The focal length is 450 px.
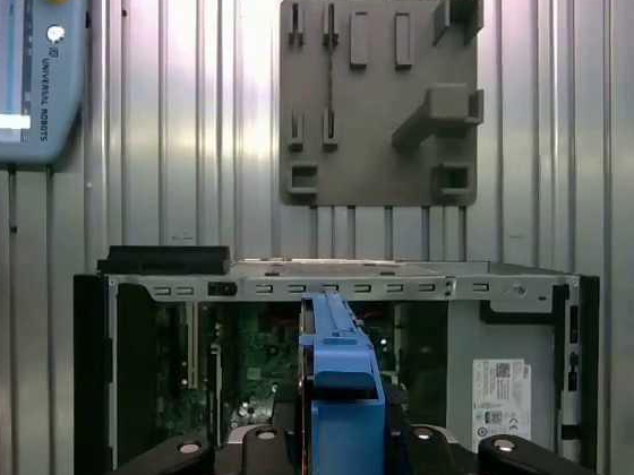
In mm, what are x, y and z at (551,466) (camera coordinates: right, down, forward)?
(53, 51, 101)

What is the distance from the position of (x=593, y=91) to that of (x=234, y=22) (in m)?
0.396

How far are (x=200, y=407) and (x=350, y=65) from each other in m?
0.387

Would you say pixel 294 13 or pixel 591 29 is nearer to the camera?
pixel 294 13

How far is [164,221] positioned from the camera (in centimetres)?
47.4

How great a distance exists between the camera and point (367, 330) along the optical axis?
1.517 feet

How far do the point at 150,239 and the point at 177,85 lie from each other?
6.55 inches

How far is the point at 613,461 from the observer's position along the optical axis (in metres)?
0.494

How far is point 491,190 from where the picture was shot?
0.486 meters

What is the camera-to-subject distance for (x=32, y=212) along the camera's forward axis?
1.537 ft

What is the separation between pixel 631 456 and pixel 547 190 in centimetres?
30.4

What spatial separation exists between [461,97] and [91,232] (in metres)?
0.387

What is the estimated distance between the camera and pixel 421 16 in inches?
18.54

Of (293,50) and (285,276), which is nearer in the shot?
(285,276)

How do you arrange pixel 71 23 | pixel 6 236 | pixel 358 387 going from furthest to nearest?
pixel 6 236, pixel 71 23, pixel 358 387

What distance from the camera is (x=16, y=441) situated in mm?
471

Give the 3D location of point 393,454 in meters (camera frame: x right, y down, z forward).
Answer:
(0.021, 0.058, 0.122)

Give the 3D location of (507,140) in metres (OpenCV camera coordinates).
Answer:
(0.206, -0.105, 0.486)

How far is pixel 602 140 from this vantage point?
0.490m

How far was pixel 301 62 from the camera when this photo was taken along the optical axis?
469 mm

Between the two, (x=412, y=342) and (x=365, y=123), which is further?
(x=365, y=123)

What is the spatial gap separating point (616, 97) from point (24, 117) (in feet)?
2.031

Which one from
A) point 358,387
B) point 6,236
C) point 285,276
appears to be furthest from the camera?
point 6,236
